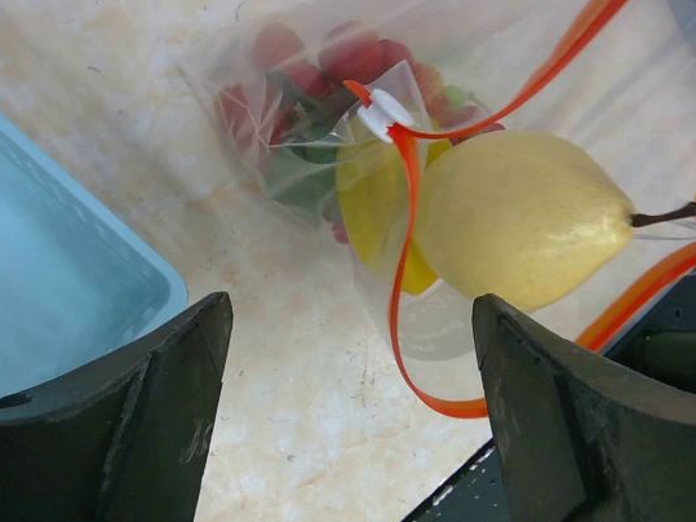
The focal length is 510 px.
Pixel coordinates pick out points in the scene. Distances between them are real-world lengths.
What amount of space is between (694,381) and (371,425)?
0.797 feet

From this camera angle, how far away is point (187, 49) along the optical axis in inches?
12.88

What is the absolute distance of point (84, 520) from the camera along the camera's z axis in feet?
0.239

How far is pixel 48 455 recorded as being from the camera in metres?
0.063

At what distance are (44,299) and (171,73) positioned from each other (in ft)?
0.522

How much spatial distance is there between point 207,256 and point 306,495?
16.9 cm

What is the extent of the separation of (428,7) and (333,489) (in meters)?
0.368

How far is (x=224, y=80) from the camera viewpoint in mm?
334

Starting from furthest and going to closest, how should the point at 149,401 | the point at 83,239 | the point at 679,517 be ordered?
the point at 83,239 → the point at 149,401 → the point at 679,517

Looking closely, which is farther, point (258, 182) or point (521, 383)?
point (258, 182)

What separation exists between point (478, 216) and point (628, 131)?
1.216 ft

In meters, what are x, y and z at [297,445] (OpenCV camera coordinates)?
(-0.033, 0.120, 0.334)

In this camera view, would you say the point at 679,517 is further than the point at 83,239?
No

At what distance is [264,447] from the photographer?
326mm

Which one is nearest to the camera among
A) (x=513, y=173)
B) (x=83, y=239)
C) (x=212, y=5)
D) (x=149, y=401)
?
(x=149, y=401)

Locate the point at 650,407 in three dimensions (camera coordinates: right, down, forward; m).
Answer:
(0.041, 0.020, 0.069)

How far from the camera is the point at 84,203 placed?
0.738 ft

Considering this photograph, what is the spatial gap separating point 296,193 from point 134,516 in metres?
0.274

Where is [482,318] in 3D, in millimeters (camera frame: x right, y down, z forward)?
(37, 16, 140)

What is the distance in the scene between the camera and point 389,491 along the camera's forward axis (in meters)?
0.354

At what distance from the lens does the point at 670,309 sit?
1.489 feet

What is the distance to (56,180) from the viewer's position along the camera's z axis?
22.4 centimetres

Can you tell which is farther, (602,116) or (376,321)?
(602,116)
